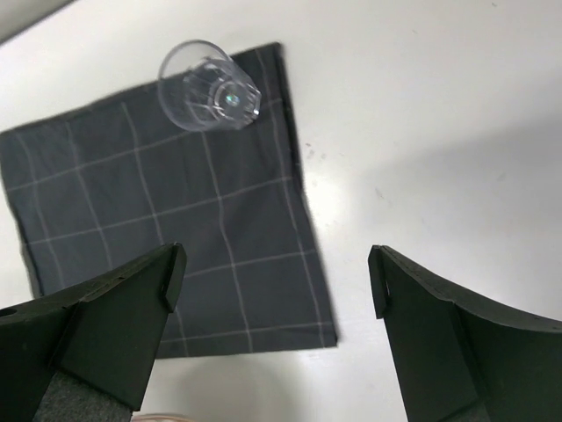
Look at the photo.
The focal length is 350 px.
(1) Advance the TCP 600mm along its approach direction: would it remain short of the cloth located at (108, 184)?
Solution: No
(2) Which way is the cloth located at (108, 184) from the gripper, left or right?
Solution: Left
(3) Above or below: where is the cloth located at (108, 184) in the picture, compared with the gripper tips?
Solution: Above
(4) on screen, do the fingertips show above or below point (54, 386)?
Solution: Above
